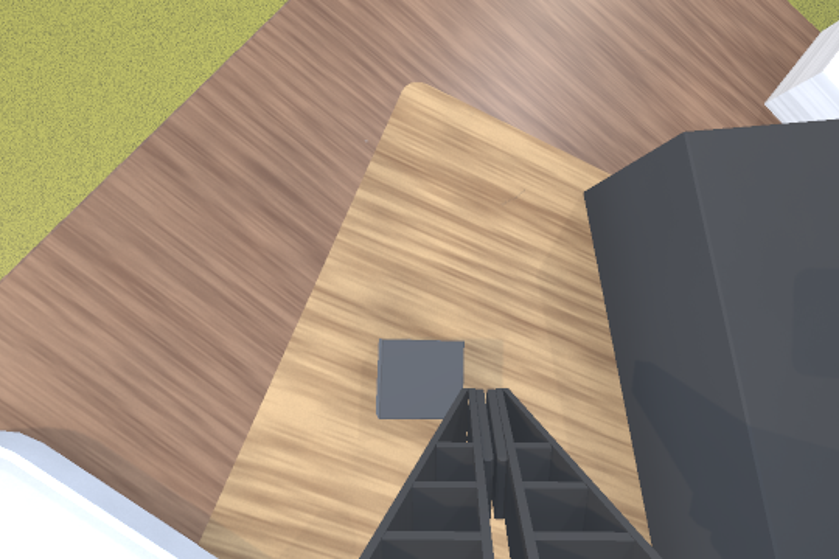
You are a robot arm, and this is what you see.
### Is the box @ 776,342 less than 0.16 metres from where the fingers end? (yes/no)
Yes

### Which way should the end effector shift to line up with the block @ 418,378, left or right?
Left

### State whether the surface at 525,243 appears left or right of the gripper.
Right

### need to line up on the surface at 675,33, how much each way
Right by 0.113 metres, then up by 0.113 metres

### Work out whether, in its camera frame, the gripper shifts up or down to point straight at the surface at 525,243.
Up

